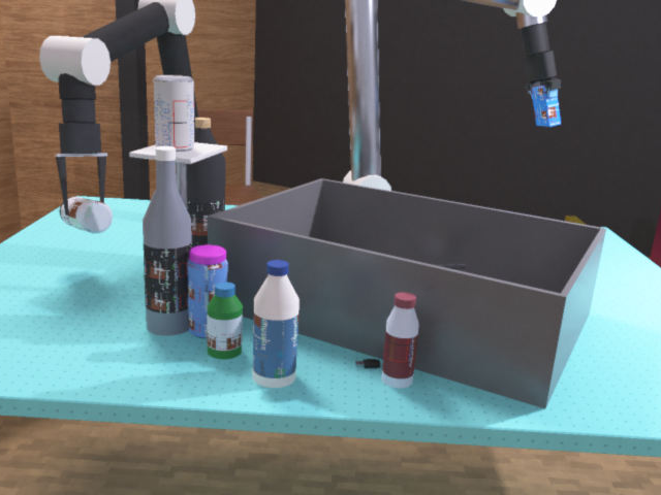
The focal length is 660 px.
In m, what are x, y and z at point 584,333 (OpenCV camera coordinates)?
(0.450, 0.153, 1.169)

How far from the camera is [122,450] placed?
2021 millimetres

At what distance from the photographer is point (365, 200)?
1.420m

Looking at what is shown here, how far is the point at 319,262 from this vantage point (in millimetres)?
1044

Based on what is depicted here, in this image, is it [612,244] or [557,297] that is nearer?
[557,297]

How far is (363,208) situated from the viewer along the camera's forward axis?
142.7 cm

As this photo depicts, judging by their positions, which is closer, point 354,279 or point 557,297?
point 557,297

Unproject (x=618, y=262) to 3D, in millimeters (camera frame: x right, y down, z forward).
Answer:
(682, 36, 1564)

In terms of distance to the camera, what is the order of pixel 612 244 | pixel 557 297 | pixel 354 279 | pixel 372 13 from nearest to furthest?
pixel 557 297 < pixel 354 279 < pixel 372 13 < pixel 612 244

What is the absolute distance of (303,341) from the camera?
107.4 centimetres

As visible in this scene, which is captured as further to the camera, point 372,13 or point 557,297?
point 372,13

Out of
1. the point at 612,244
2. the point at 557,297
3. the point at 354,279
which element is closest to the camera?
the point at 557,297

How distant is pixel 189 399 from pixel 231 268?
300 millimetres

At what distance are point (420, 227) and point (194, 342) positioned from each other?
1.820 ft

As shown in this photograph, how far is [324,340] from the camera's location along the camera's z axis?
1078 millimetres

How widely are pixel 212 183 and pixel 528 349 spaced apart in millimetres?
672

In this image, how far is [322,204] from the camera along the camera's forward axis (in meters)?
1.474

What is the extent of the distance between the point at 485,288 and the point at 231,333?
1.251 ft

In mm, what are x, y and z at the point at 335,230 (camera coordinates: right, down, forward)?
(10, -38, 1476)

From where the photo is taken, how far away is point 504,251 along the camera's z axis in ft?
4.257

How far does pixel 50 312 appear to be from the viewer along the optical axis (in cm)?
112.2

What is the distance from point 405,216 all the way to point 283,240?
0.396 meters

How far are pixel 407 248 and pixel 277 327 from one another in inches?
22.09
